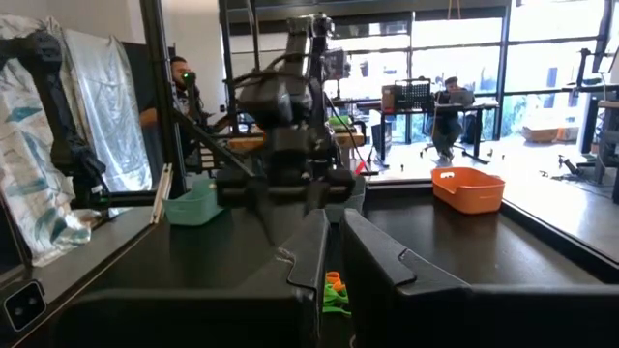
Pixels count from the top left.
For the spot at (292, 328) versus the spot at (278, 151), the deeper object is the spot at (278, 151).
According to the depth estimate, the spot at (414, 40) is 369 centimetres from the camera.
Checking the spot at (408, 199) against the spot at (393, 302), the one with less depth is the spot at (393, 302).
